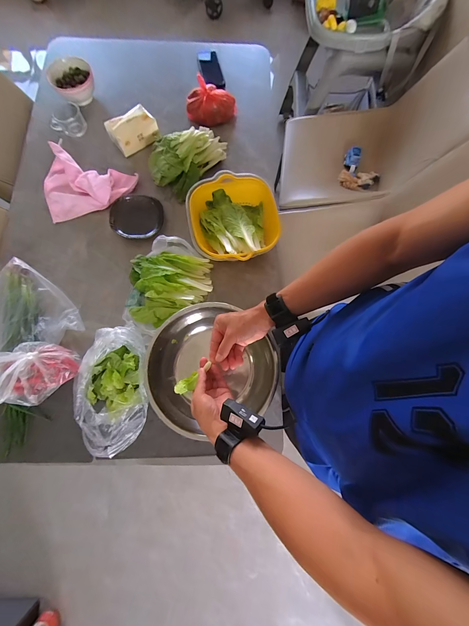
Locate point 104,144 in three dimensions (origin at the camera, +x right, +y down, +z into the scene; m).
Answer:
(-0.440, -0.569, 0.859)

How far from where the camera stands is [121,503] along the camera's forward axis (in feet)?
3.994

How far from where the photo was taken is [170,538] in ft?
3.771

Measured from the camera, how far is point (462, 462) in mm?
189

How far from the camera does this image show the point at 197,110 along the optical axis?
31.88 inches

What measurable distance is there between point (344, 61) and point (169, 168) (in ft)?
3.280

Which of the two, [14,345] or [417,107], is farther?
[417,107]

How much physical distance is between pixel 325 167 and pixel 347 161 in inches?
12.49

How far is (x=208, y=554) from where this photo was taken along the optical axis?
115.0 centimetres

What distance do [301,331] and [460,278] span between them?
261 millimetres

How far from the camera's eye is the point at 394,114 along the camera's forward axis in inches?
46.55

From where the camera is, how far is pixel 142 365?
585 millimetres

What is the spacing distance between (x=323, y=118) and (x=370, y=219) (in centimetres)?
60.3

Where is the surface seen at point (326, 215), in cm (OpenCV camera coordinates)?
(38.8, -41.0, 107.8)

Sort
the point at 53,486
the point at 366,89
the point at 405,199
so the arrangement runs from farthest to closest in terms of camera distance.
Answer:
1. the point at 366,89
2. the point at 53,486
3. the point at 405,199

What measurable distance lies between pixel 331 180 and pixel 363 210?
674mm

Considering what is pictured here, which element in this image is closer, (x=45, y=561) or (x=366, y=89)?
(x=45, y=561)

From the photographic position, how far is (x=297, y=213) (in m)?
1.090

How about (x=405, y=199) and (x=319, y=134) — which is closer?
(x=405, y=199)

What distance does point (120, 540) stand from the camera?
113.6cm

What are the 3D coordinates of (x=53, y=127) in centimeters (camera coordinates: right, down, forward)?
(-56.3, -57.5, 79.2)

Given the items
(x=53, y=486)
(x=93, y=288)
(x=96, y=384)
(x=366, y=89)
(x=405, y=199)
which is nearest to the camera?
(x=96, y=384)

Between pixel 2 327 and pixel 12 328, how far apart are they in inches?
1.72
